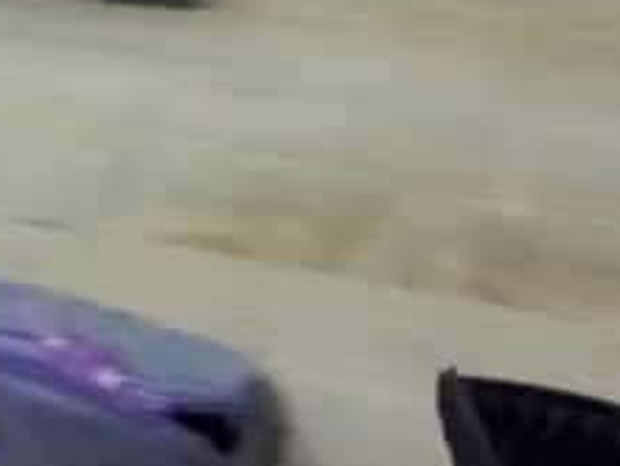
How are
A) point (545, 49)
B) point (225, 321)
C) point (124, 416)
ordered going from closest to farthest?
1. point (124, 416)
2. point (225, 321)
3. point (545, 49)

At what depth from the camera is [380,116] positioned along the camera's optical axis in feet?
1.724

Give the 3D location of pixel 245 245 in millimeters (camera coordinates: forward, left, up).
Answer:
(503, 32, -6)

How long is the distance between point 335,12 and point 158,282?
0.568 ft

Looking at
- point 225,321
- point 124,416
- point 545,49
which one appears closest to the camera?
point 124,416

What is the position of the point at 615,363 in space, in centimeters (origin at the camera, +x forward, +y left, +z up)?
(46.4, -13.3, -5.8)

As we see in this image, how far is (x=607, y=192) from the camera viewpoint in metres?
0.498

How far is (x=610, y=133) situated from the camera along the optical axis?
0.510 meters

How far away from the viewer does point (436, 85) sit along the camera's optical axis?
0.530m

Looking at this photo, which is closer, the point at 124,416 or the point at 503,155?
the point at 124,416

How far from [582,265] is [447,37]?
0.455 ft

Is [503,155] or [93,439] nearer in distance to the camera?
[93,439]

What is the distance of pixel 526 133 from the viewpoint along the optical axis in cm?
51.4

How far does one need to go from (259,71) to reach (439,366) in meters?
0.182

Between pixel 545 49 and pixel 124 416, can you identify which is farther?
pixel 545 49

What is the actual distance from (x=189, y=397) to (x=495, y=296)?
164 millimetres

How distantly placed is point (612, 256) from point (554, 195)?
4.0 cm

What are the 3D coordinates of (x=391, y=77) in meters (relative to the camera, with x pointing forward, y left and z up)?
(0.534, -0.040, 0.078)

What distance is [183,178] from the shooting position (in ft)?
1.710

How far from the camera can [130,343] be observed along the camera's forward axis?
39.6 centimetres

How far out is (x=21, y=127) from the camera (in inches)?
21.35

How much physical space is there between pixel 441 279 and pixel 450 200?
41 mm

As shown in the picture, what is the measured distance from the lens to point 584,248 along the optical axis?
48.7 centimetres
